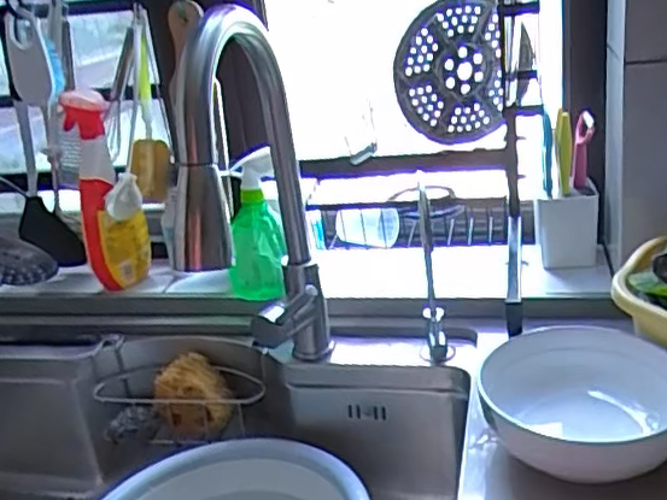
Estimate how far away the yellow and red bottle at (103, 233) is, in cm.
104.4
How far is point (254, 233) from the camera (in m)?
0.941
